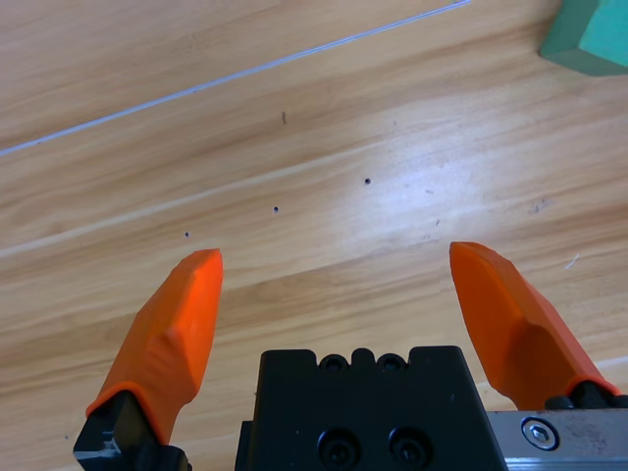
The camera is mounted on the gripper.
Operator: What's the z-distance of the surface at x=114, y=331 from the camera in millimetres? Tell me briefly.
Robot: Maybe 317 mm.
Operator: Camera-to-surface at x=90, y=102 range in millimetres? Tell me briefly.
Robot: The surface at x=90, y=102 sits about 255 mm away.
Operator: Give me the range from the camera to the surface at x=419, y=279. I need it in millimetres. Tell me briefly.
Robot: The camera is 291 mm from the surface at x=419, y=279.
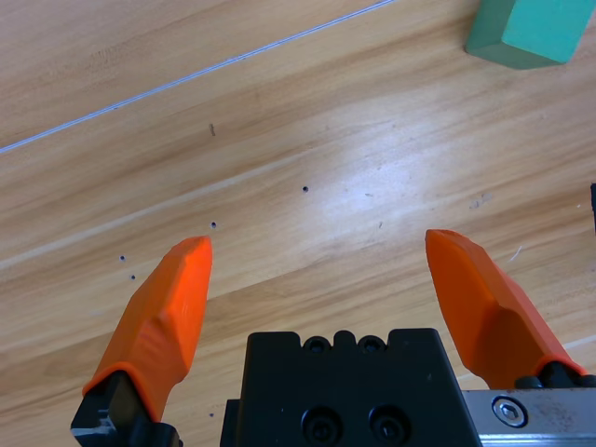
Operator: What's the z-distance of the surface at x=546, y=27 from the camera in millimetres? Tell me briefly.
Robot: Maybe 183 mm.
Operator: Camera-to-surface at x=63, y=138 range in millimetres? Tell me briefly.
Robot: The surface at x=63, y=138 sits about 228 mm away.
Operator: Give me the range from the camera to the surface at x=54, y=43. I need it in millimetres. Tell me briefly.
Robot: The camera is 211 mm from the surface at x=54, y=43.
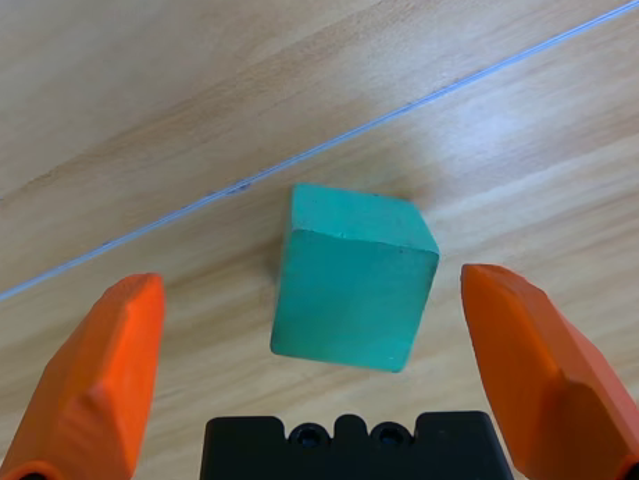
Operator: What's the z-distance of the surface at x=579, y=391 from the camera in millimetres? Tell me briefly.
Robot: Maybe 95 mm.
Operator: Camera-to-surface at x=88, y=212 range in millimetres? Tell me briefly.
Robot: The surface at x=88, y=212 sits about 180 mm away.
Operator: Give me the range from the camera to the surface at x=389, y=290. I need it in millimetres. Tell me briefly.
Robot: The camera is 150 mm from the surface at x=389, y=290.
